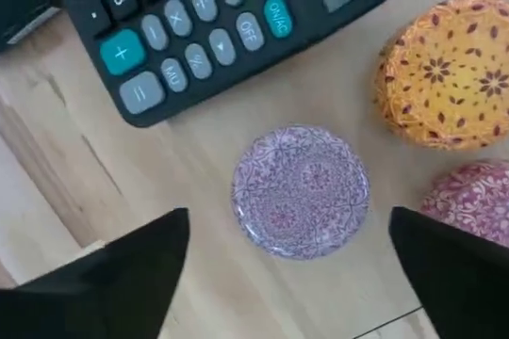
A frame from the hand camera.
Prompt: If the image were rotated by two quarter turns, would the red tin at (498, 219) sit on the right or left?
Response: left

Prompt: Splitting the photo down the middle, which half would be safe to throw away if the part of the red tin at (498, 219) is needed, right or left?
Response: left

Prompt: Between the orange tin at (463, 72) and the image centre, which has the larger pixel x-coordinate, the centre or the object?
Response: the object

